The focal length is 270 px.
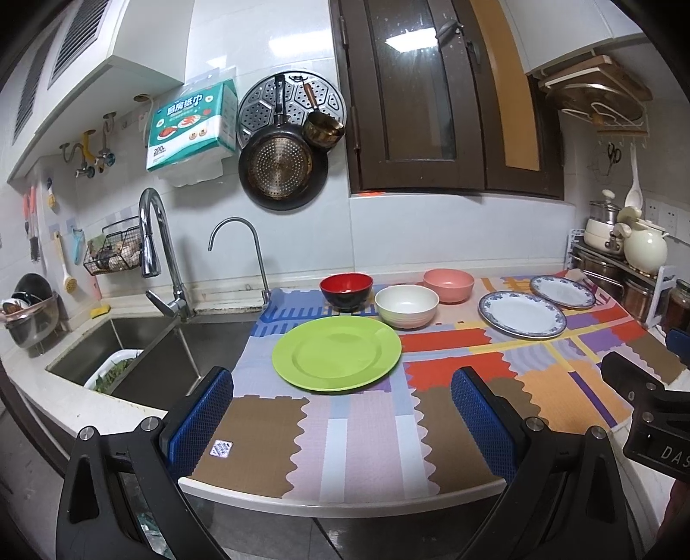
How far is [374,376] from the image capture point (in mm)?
343

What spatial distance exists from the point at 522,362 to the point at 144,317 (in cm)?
93.9

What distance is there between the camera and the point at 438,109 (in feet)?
1.800

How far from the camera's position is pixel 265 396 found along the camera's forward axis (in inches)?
13.35

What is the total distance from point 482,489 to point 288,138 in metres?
0.670

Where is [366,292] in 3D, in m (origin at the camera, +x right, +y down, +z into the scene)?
(0.049, 0.000, 0.542)

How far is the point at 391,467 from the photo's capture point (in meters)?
0.226

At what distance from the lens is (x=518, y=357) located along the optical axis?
359 mm

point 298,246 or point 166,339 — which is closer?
point 166,339

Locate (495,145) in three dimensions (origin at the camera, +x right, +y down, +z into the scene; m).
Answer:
(0.442, -0.424, 0.586)

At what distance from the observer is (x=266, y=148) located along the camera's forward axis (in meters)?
0.510

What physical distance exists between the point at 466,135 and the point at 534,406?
590 millimetres

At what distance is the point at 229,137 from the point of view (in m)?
0.460

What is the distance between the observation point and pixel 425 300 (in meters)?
0.534

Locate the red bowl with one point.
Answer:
[346, 291]

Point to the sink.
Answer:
(142,345)

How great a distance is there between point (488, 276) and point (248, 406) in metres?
0.673

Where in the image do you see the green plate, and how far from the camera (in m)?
[337,353], 0.428 m

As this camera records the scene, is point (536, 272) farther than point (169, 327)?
Yes
